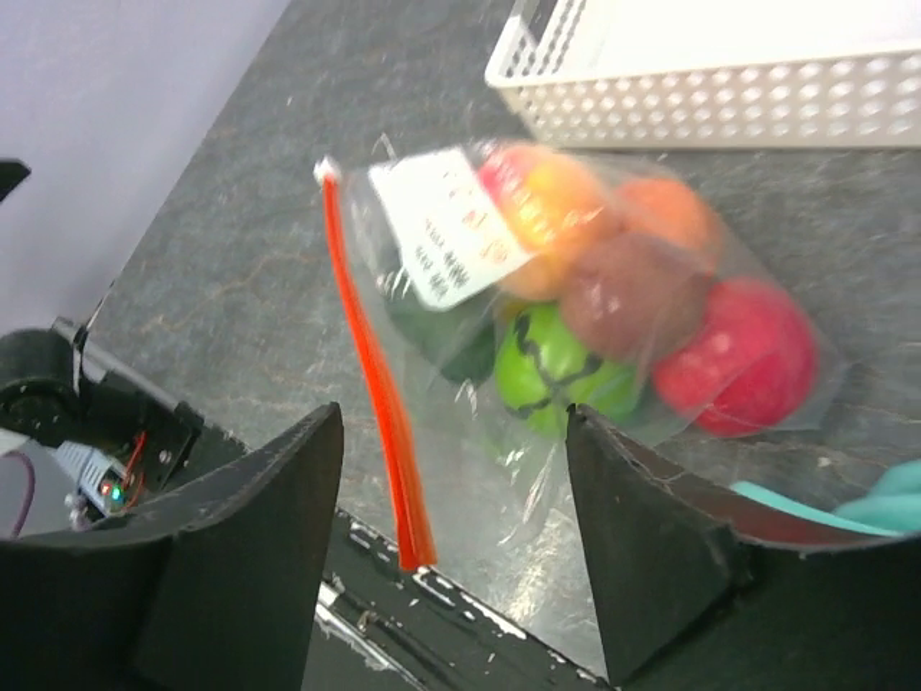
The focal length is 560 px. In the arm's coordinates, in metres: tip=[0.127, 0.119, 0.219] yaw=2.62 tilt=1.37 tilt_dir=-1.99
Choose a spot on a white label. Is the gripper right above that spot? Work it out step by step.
White label: at (458, 248)
Spot straight below the gripper: (635, 521)
Gap right in the picture ~ -0.034 m
Gap up in the picture ~ 0.107 m
Picture right, in the arm's axes = (cos(yaw), sin(yaw)) = (cos(2.62), sin(2.62)) = (-0.867, 0.498)
Picture up, in the arm's axes = (-sin(yaw), cos(yaw)) = (-0.498, -0.867)
Move = gap right * picture right + gap up * picture up = -0.034 * (-0.867, 0.498) + 0.107 * (-0.498, -0.867) = (-0.024, -0.110) m
Goal = tip + move = (0.127, 0.119) + (-0.024, -0.110) = (0.103, 0.009) m
Distance to move = sqrt((-0.024)**2 + (-0.110)**2) = 0.113 m
Lined up (within 0.02 m)? 0.113 >= 0.02, so no
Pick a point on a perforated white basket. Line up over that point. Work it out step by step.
Perforated white basket: at (596, 72)
Spot straight below the gripper: (635, 521)
Gap right in the picture ~ 0.031 m, ignoring height (the point only appears left of the landing spot because of the viewpoint)
Gap up in the picture ~ 0.260 m
Picture right, in the arm's axes = (cos(yaw), sin(yaw)) = (cos(2.62), sin(2.62)) = (-0.867, 0.498)
Picture up, in the arm's axes = (-sin(yaw), cos(yaw)) = (-0.498, -0.867)
Move = gap right * picture right + gap up * picture up = 0.031 * (-0.867, 0.498) + 0.260 * (-0.498, -0.867) = (-0.156, -0.210) m
Goal = tip + move = (0.127, 0.119) + (-0.156, -0.210) = (-0.029, -0.091) m
Distance to move = sqrt((-0.156)**2 + (-0.210)**2) = 0.262 m
Lined up already (within 0.02 m)? 0.262 >= 0.02, so no
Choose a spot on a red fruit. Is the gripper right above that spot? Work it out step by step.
Red fruit: at (743, 375)
Spot straight below the gripper: (635, 521)
Gap right in the picture ~ 0.071 m
Gap up in the picture ~ 0.047 m
Picture right, in the arm's axes = (cos(yaw), sin(yaw)) = (cos(2.62), sin(2.62)) = (-0.867, 0.498)
Picture up, in the arm's axes = (-sin(yaw), cos(yaw)) = (-0.498, -0.867)
Move = gap right * picture right + gap up * picture up = 0.071 * (-0.867, 0.498) + 0.047 * (-0.498, -0.867) = (-0.085, -0.005) m
Goal = tip + move = (0.127, 0.119) + (-0.085, -0.005) = (0.042, 0.114) m
Distance to move = sqrt((-0.085)**2 + (-0.005)**2) = 0.085 m
Lined up (within 0.02 m)? 0.085 >= 0.02, so no
